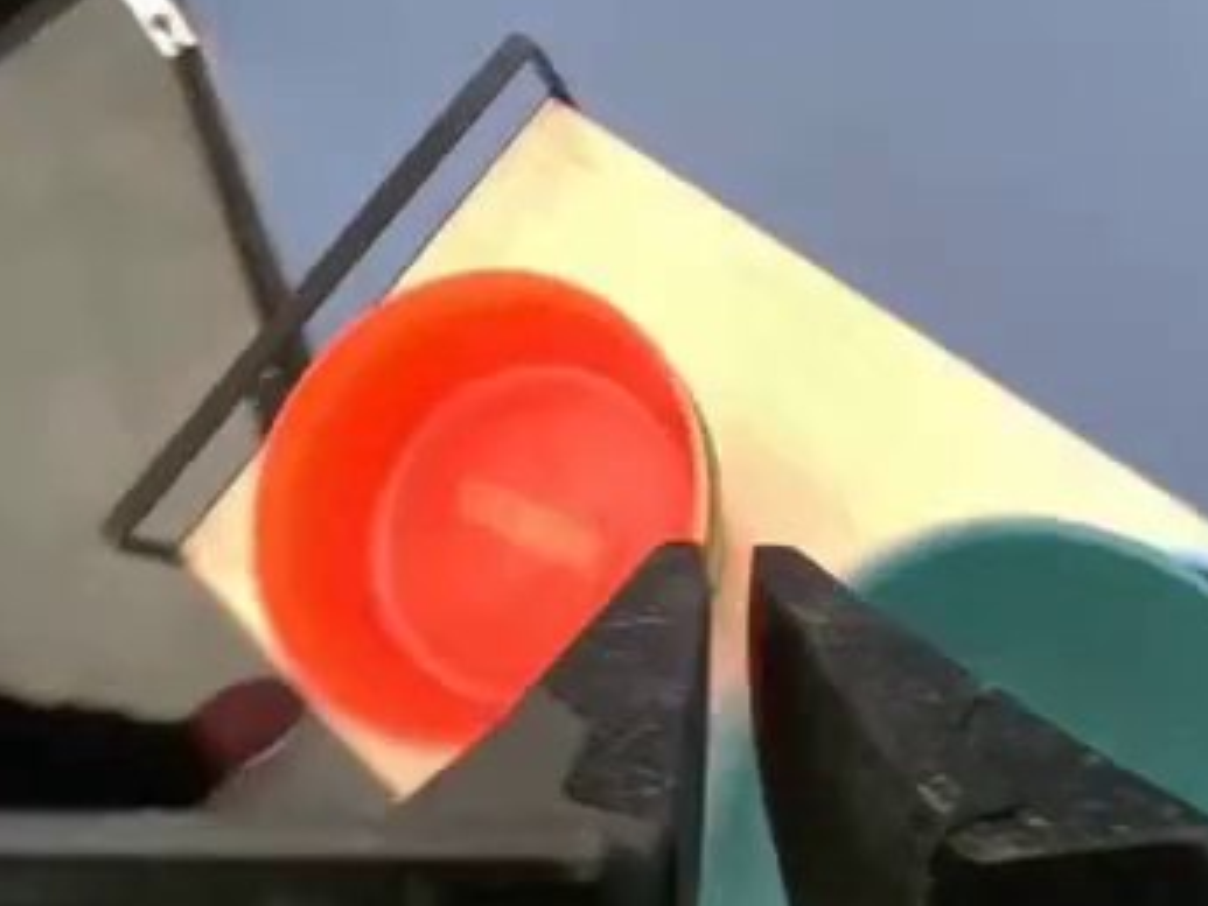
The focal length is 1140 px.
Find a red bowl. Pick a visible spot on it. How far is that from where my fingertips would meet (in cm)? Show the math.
Where the fingertips would meet: pixel (719, 590), depth ≈ 10.9 cm
Red bowl: pixel (477, 512), depth ≈ 31.2 cm
Ahead = object depth − fingertip depth = 31.2 − 10.9 = 20.3 cm
Right of the fingertips ≈ -4.7 cm
Down from the fingertips ≈ 1.3 cm
Total distance = √(ahead² + right² + down²) = √(20.3² + (-4.7)² + 1.3²) = 20.9 cm
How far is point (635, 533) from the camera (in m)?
0.298
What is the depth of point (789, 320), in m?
0.319
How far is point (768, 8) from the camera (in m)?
0.530
